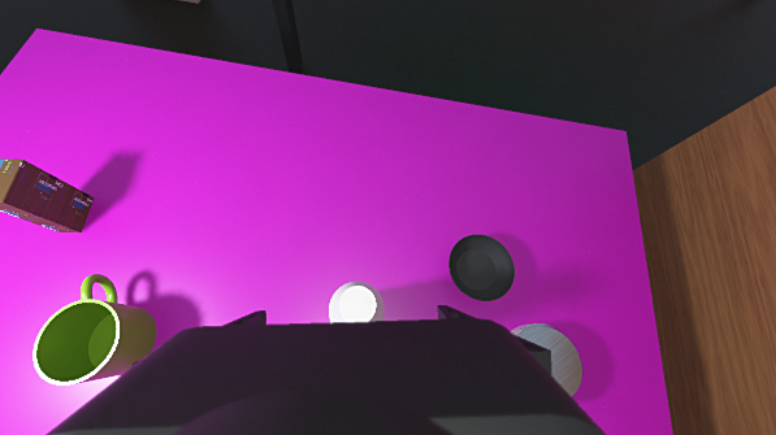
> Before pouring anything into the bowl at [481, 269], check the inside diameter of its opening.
3.3 inches.
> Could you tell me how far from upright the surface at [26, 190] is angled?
0°.
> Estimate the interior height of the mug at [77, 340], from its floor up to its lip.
2.7 inches.
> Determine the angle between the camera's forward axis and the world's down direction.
20°.
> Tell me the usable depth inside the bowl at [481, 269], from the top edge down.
0.8 inches.
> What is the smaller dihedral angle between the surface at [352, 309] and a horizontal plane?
0°.
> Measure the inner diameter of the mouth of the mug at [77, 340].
2.8 inches.
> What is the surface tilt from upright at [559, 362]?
90°.
